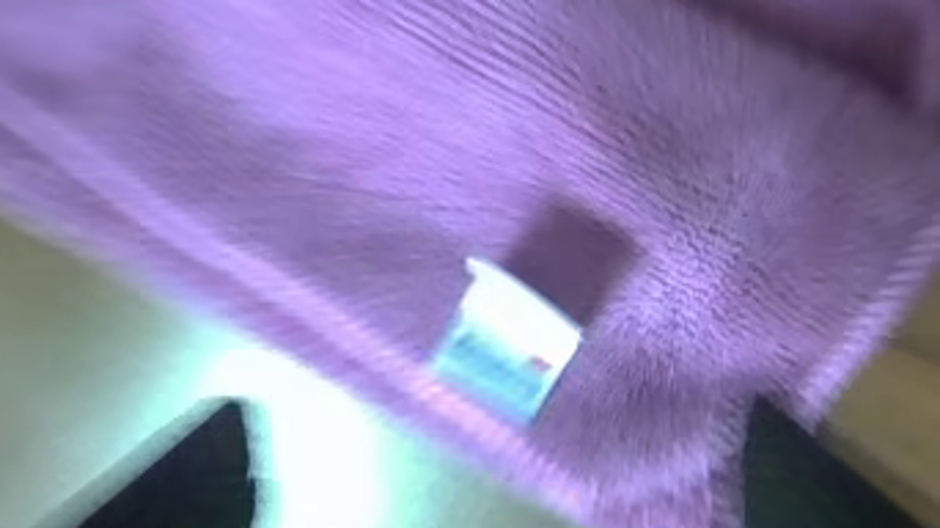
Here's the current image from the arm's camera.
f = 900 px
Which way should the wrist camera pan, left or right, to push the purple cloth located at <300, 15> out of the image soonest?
Right.

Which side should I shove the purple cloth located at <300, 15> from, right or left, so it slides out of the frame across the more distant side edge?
Left.

